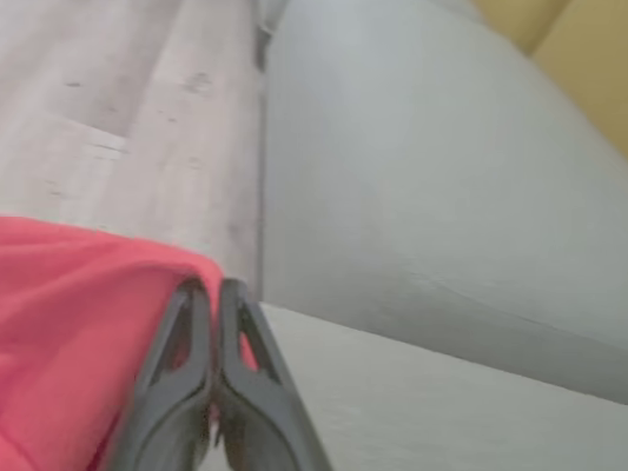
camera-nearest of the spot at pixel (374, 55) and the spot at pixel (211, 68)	The spot at pixel (374, 55).
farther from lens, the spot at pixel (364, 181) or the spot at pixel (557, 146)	The spot at pixel (557, 146).
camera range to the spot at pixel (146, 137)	44.4 inches.
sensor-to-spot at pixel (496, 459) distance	13.4 inches.
